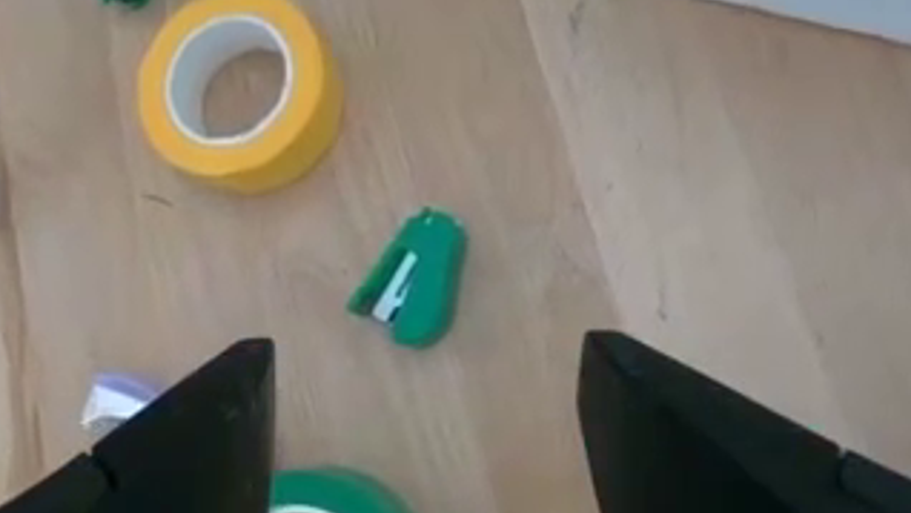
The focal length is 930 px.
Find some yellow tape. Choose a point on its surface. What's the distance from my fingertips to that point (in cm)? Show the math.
Where the fingertips would meet: at (428, 371), depth: about 10.9 cm
Yellow tape: at (233, 21), depth: about 29.2 cm
Forward = object depth - fingertip depth = 29.2 - 10.9 = 18.3 cm
Right of the fingertips: about -4.3 cm
Down from the fingertips: about -7.9 cm
Straight-line distance = sqrt(forward^2 + right^2 + down^2) = sqrt(18.3^2 + (-4.3)^2 + (-7.9)^2) = 20.4 cm
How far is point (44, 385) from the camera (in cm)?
30.8
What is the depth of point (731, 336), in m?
0.253
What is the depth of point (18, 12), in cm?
34.4
